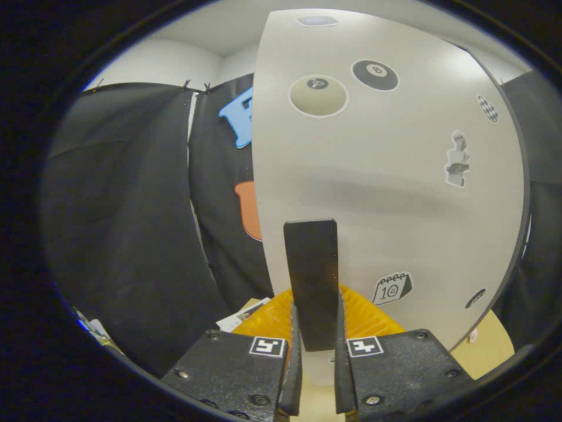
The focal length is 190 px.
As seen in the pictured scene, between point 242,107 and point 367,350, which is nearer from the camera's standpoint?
point 367,350

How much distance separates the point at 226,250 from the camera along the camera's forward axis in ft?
3.01

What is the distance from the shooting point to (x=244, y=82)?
77.9 centimetres

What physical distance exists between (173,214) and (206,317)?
659 millimetres

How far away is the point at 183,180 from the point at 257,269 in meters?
0.64

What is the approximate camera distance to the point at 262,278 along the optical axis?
0.87 m

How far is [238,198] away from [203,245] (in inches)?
15.02

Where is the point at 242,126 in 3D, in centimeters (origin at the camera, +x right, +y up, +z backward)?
(-20.7, 46.5, -81.8)

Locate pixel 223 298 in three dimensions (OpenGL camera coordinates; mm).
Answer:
(-377, -597, -991)

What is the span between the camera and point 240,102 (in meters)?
0.80

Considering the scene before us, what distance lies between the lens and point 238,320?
0.56m

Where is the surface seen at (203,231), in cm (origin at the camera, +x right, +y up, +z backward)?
(-42.5, -12.1, -95.6)

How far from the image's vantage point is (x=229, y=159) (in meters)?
0.87

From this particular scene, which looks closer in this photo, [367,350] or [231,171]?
[367,350]

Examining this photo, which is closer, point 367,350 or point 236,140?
point 367,350

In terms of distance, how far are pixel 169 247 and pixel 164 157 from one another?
0.49m

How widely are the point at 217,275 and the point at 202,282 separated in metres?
0.11

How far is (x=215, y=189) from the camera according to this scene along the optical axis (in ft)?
2.94

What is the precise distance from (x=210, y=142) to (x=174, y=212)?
444mm

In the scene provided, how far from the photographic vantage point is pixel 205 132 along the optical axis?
0.89 metres

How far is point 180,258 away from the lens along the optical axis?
80.9 centimetres
